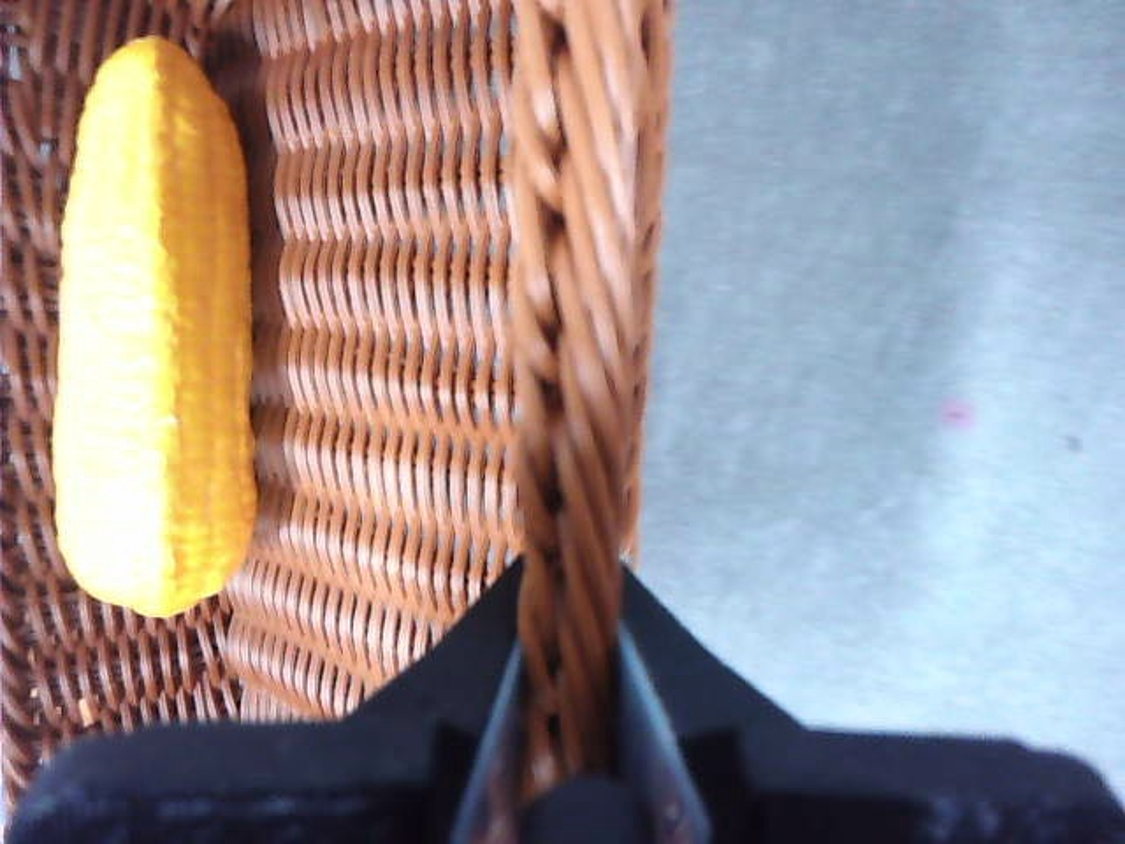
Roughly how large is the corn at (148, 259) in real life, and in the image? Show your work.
True size ≈ 14.7 cm
Endpoints: (144, 39), (156, 616)
Size in pixels = sqrt((156 - 144)^2 + (616 - 39)^2) = 577 px
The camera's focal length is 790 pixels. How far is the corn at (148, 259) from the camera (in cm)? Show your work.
Depth = focal length * true size / size in pixels = 790 * 14.7 / 577 = 20.1 cm
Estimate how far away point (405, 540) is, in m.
0.196
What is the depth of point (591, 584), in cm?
9.9
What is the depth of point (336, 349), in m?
0.204
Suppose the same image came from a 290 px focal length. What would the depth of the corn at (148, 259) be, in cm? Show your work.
Depth = focal length * true size / size in pixels = 290 * 14.7 / 577 = 7.4 cm
